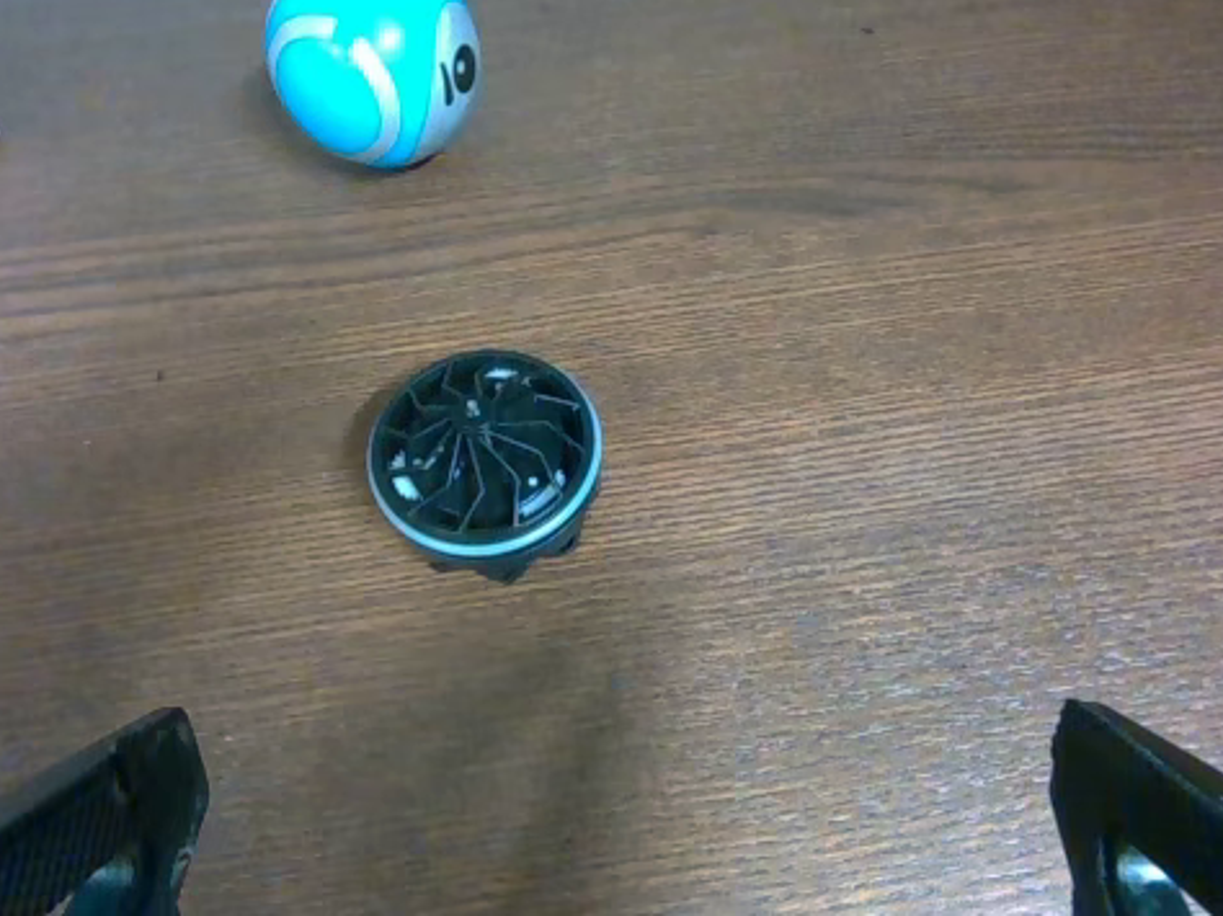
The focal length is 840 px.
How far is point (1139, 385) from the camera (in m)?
0.219
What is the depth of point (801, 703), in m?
0.180
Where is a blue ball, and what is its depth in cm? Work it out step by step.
Position in the image: (372, 47)
Edge pixels: (272, 77), (481, 77)
Span in pixels = 481 - 272 = 209 px
Real span ≈ 5.8 cm
Distance from the camera = focal length · real span / span in pixels = 840 · 5.8 / 209 = 23.3 cm
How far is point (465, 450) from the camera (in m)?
0.186
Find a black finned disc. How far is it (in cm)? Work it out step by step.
Position in the image: (483, 465)
Edge pixels: (370, 456), (599, 456)
Span in pixels = 599 - 370 = 229 px
Real span ≈ 5.2 cm
Distance from the camera = focal length · real span / span in pixels = 840 · 5.2 / 229 = 19.1 cm
